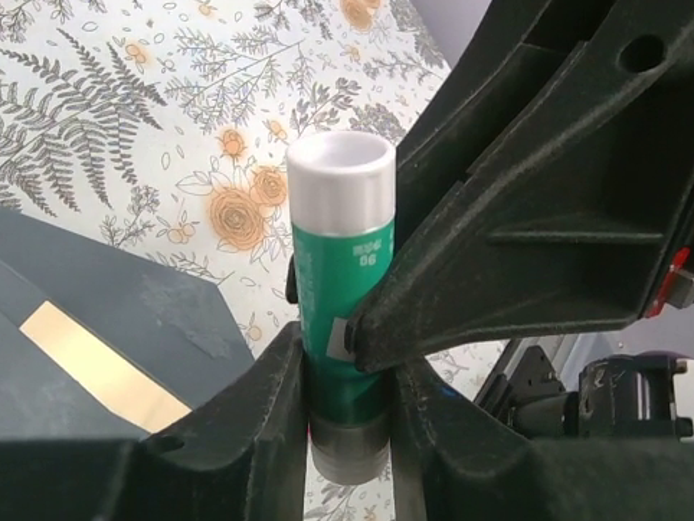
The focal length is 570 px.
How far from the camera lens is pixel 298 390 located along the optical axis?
10.8 centimetres

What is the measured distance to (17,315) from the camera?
0.270m

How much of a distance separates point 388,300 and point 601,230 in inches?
2.23

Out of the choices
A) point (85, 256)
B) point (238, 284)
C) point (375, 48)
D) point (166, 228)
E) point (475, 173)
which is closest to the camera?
point (475, 173)

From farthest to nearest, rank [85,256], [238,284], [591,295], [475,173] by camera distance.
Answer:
[238,284] → [85,256] → [591,295] → [475,173]

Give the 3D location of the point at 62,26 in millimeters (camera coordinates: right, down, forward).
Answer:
(-167, -138, 335)

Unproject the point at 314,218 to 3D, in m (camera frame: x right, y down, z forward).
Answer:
(-0.005, -0.007, 0.097)

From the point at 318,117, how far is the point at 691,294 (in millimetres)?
363

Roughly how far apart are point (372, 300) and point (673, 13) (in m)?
0.079

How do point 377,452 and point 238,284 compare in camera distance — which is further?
point 238,284

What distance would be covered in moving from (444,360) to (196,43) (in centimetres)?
31.0

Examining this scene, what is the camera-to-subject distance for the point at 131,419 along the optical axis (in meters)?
0.288

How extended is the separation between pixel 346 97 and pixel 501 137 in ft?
1.306

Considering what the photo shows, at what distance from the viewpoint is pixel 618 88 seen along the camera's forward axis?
10.8 centimetres

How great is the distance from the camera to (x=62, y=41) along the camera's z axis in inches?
13.06

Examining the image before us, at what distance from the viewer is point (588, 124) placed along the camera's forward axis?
109mm

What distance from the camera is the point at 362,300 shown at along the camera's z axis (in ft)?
0.344

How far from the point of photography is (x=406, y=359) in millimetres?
111

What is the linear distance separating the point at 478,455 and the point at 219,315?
264 millimetres

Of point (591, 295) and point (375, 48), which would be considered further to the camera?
point (375, 48)

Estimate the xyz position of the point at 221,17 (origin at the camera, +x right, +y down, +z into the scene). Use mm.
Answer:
(-94, -180, 423)

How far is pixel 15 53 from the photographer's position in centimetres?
31.0

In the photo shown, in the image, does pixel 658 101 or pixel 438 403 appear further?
pixel 658 101
